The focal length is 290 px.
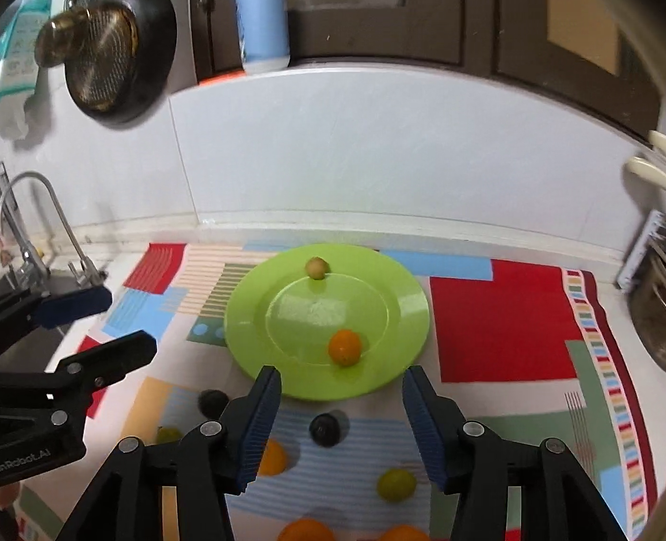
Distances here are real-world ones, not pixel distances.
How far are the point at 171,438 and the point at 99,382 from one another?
0.462ft

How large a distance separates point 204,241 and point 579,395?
53.4 cm

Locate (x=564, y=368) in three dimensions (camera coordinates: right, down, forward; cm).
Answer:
(26.0, 10.5, 23.9)

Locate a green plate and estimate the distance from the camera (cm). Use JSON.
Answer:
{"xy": [398, 313], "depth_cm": 30.1}

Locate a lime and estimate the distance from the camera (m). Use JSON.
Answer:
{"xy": [395, 485], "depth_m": 0.161}

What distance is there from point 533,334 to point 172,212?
53.2cm

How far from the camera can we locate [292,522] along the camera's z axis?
0.14m

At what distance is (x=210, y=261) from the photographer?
395mm

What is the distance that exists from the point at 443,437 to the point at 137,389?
308mm

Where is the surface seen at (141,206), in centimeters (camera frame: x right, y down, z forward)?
(-32.0, -11.2, 40.6)

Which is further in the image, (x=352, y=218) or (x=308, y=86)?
(x=352, y=218)

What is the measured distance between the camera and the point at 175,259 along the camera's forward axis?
1.321 feet

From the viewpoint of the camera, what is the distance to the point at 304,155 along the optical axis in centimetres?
33.2

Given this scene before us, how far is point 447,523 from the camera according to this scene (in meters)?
0.15

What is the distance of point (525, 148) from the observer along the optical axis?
27.4cm

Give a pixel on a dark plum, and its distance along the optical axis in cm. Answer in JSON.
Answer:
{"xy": [324, 428], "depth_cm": 20.0}

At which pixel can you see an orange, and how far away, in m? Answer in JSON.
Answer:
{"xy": [345, 347], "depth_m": 0.252}

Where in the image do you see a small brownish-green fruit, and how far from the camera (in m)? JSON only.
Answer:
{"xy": [316, 267], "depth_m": 0.352}

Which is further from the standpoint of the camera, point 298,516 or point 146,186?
point 146,186

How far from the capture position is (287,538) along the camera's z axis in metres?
0.13

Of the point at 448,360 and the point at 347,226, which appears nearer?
the point at 448,360

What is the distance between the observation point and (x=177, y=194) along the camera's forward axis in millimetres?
386
